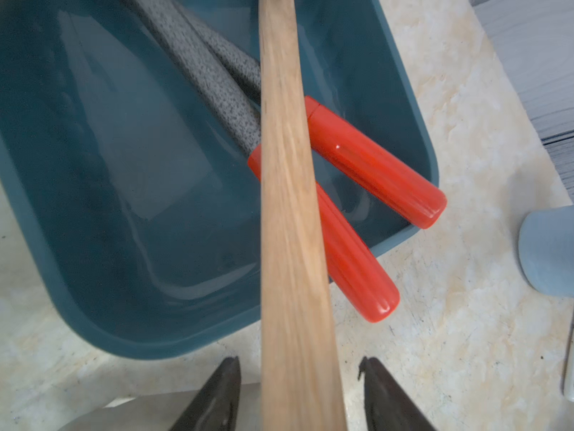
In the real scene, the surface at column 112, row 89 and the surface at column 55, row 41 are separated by 1.8 in, point to point.
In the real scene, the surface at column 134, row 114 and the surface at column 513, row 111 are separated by 17.8 in, point to point.
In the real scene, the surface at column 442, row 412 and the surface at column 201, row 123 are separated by 13.4 in, point to point.
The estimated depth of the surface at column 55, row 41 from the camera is 7.2 in.
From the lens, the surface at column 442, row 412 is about 8.9 in away.
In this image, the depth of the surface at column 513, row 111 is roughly 12.9 in.
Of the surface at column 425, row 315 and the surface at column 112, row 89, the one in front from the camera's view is the surface at column 112, row 89.
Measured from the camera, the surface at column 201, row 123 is 8.0 in away.
